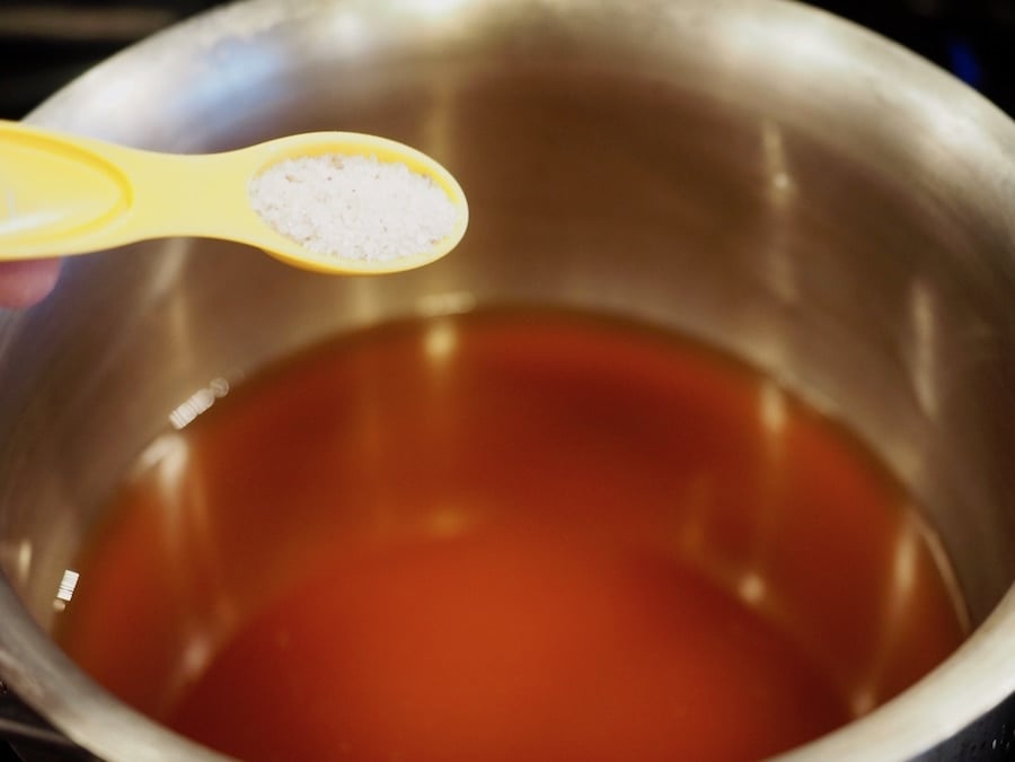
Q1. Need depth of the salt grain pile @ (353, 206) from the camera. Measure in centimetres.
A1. About 27.7 centimetres.

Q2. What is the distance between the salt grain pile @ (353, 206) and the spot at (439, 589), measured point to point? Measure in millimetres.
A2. Somewhere around 71 millimetres.

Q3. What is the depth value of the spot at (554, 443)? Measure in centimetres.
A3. 33.5 centimetres from the camera.

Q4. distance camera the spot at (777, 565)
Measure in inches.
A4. It's about 12.4 inches away.

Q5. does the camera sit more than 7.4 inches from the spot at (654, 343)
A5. Yes

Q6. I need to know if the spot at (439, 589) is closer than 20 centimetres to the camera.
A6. No

